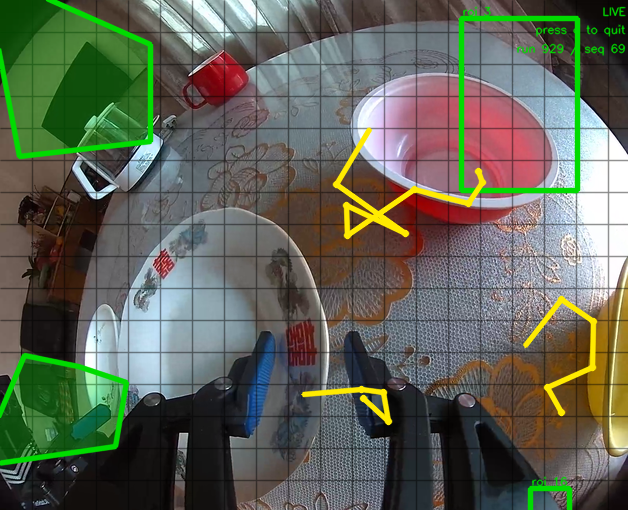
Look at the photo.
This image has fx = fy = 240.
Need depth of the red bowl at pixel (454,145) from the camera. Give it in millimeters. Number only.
134

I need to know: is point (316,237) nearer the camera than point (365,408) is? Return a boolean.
false

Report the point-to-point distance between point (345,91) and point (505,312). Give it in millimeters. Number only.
266

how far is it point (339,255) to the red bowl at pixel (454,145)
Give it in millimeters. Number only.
120

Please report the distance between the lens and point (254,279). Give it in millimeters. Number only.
151

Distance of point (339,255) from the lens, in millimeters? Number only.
155

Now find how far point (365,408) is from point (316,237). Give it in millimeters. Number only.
120

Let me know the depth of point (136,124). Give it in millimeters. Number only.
307

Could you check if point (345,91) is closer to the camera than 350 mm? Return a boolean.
true

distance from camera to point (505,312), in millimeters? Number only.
102

